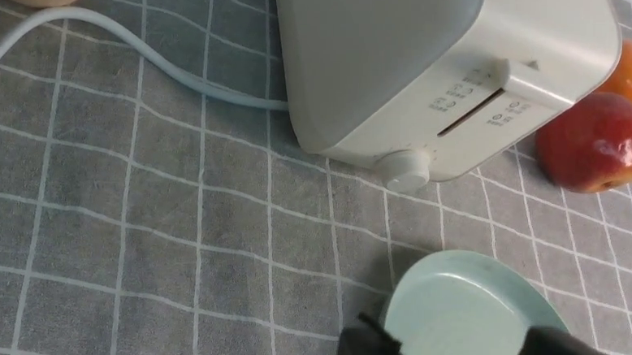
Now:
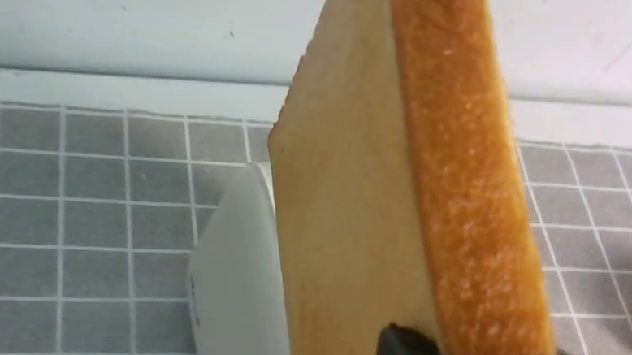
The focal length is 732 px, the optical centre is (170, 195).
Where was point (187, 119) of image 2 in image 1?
out of view
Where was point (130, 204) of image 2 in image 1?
out of view
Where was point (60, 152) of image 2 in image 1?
out of view
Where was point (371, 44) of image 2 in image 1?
out of view
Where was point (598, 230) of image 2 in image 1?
hidden
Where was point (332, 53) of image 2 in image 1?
out of view
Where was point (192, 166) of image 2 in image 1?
out of view
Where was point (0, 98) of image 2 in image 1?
out of view
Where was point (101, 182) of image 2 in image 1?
out of view
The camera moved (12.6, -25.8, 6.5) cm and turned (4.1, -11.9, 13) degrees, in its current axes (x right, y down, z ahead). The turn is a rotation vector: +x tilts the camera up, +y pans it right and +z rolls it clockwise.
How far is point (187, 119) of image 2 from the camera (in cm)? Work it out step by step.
Same point in image 1: out of view, so can't triangulate
Estimated depth ≈ 58.4 cm
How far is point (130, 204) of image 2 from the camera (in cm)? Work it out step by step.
Same point in image 1: out of view, so can't triangulate
Estimated depth ≈ 52.7 cm
